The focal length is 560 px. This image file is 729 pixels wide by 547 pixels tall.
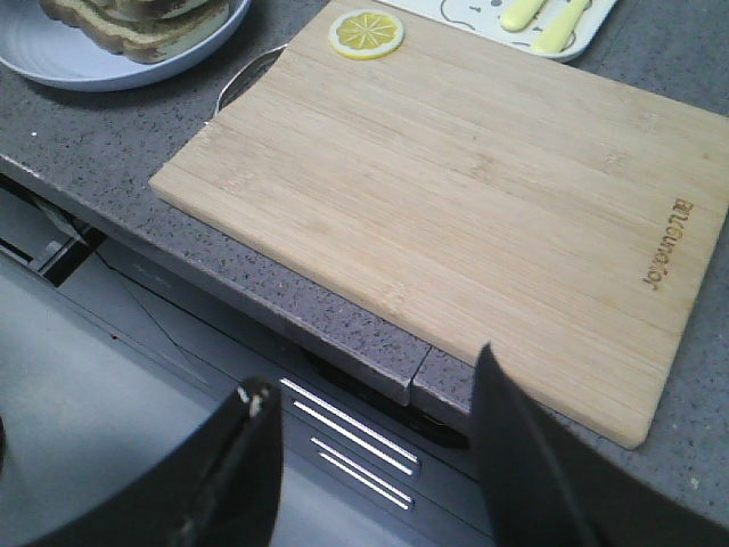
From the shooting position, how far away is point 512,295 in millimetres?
317

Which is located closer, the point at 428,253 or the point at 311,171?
the point at 428,253

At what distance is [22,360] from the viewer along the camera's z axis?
1.238 meters

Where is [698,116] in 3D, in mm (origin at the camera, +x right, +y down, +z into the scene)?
(226, -96, 378)

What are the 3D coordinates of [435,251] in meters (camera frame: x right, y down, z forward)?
(0.045, -0.005, 0.335)

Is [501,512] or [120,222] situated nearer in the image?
[501,512]

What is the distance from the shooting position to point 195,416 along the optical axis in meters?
1.146

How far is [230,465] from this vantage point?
0.079 m

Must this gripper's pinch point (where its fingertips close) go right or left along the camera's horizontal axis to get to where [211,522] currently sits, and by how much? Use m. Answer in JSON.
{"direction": "left", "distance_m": 0.021}

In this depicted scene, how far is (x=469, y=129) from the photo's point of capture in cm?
38.5

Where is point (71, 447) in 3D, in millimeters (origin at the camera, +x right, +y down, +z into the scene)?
(-581, 374, 1134)

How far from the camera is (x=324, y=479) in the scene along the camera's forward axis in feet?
3.526

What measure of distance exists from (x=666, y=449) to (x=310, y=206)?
0.238 m

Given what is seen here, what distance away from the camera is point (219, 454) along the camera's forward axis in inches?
3.24

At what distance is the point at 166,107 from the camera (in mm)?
434

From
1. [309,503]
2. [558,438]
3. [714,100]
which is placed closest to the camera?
[558,438]

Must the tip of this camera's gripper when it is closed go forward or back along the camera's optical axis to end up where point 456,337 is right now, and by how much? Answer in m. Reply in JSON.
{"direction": "forward", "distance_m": 0.190}

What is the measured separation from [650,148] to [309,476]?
90.9 centimetres

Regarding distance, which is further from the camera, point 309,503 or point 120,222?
point 309,503

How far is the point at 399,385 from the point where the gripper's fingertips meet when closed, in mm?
202

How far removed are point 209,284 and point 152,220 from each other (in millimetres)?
59

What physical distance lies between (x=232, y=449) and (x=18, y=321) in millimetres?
1427

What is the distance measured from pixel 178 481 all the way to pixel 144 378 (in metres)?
1.222

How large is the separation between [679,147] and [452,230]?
16.1 cm

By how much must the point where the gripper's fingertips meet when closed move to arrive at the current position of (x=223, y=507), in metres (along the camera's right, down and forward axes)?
(-0.020, -0.001, -0.045)

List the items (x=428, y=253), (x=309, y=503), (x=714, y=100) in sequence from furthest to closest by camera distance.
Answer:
(x=309, y=503) > (x=714, y=100) > (x=428, y=253)

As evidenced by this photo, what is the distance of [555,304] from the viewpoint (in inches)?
12.29
